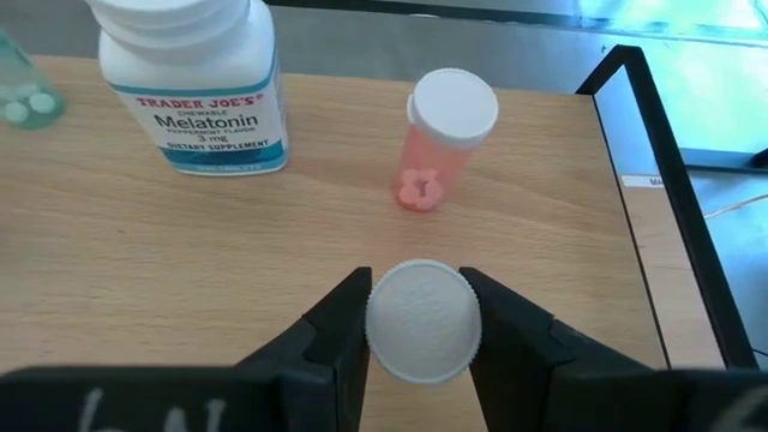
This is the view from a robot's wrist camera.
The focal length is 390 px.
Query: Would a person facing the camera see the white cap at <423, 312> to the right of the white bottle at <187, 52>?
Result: no
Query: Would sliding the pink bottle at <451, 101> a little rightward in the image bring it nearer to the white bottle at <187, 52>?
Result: no
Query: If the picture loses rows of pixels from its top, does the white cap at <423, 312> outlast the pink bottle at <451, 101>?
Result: yes
